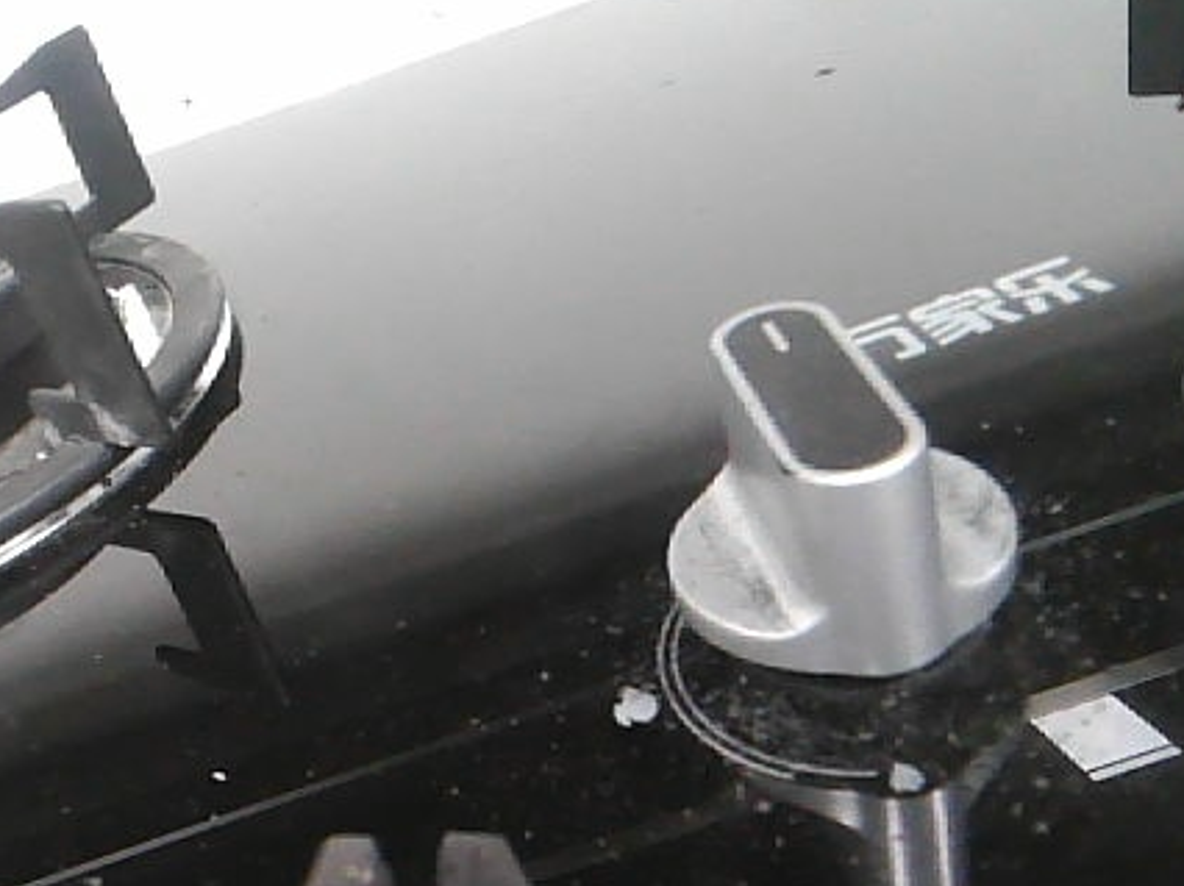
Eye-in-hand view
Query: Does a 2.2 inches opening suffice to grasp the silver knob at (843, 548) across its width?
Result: Yes.
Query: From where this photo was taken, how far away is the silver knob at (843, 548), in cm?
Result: Roughly 15.6 centimetres.
